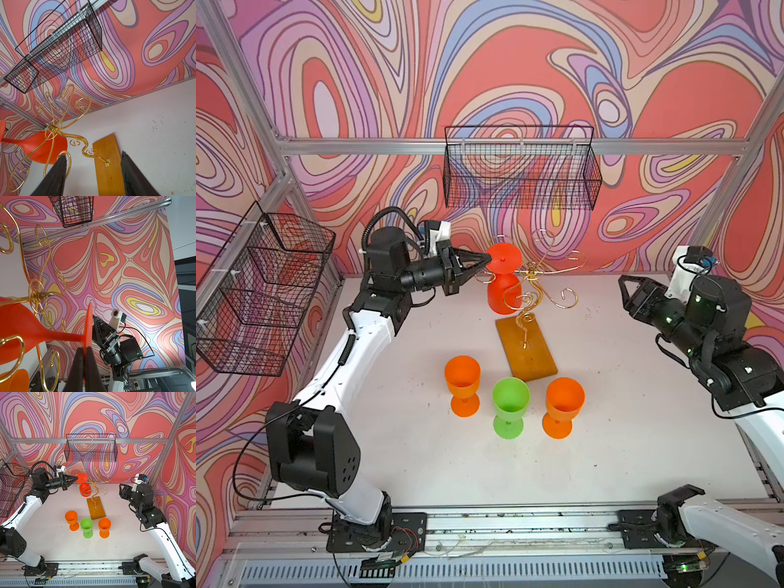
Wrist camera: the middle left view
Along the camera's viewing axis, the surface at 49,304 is 76.2 centimeters out.
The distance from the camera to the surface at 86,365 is 7.3 centimeters.
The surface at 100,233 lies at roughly 72.5 centimeters from the camera.
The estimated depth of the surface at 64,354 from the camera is 81.7 centimeters.
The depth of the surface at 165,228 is 74.4 centimeters.
